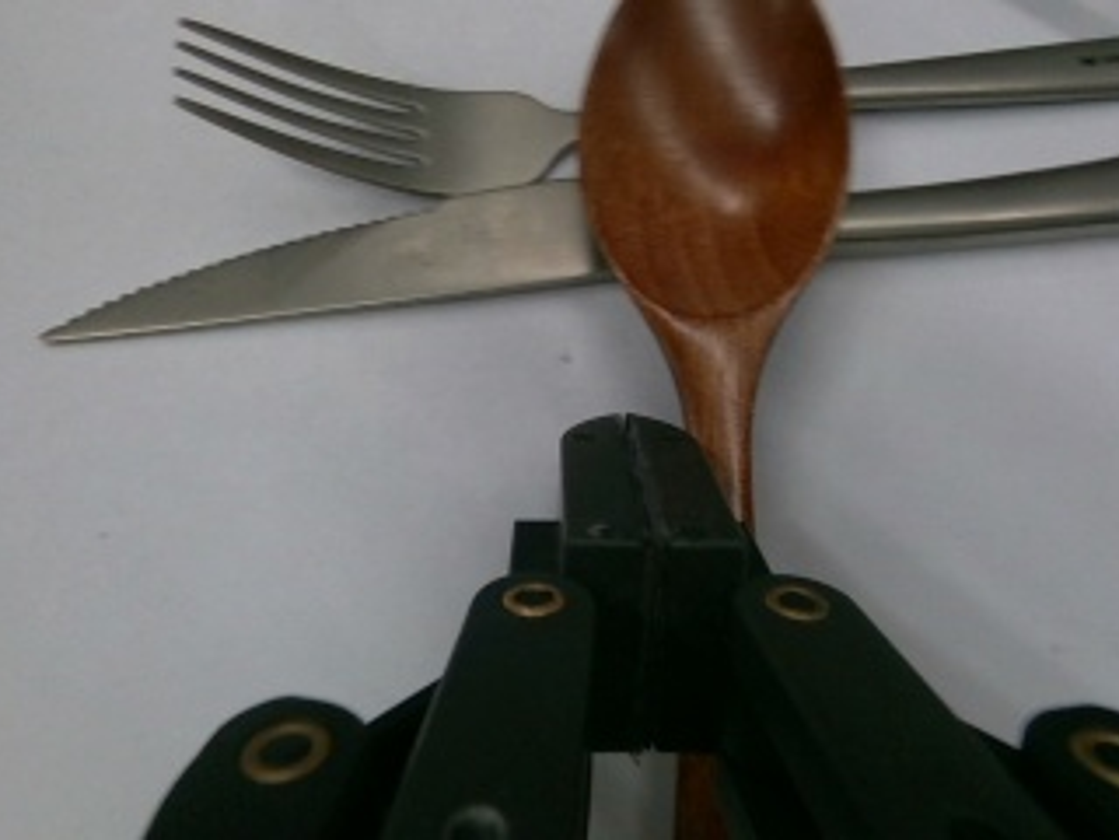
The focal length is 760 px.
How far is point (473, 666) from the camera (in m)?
0.061
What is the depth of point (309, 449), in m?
0.119
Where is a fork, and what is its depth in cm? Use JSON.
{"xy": [428, 141], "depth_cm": 13.6}
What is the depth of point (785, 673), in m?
0.060
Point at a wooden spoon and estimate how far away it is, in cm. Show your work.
Location: (711, 113)
Edges: (610, 262), (820, 262)
Size in the image = 820 - 610 = 210 px
Actual size ≈ 3.1 cm
Distance from the camera = focal length · actual size / size in the image = 760 · 3.1 / 210 = 11.2 cm
